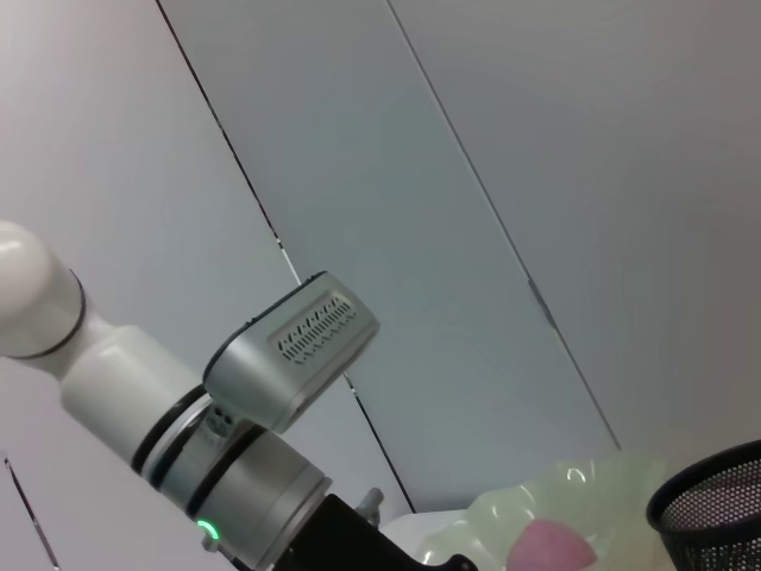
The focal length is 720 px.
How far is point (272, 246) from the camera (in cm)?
97.5
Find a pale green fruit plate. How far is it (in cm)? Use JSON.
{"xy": [595, 500], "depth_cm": 58.7}
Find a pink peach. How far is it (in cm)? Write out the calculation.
Position in the image: (553, 550)
Opposite edges: (513, 544), (590, 544)
Size in pixels = 590 - 513 = 77 px
Real size: about 5.4 cm
Depth = focal length * real size / size in pixels = 720 * 5.4 / 77 = 50.5 cm
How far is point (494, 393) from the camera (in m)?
0.74
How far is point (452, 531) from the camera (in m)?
0.61
